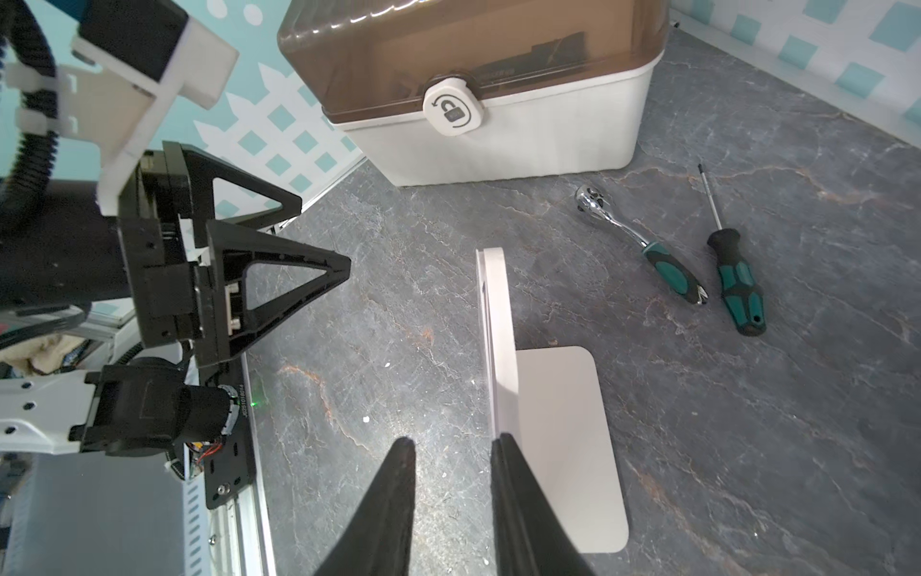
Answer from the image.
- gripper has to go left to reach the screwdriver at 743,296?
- No
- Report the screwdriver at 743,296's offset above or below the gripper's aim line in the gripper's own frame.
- Down by 4.1 cm
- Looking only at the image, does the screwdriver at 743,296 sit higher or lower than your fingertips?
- Higher
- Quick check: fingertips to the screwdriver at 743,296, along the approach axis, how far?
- 16.7 cm
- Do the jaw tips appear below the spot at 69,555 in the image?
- No
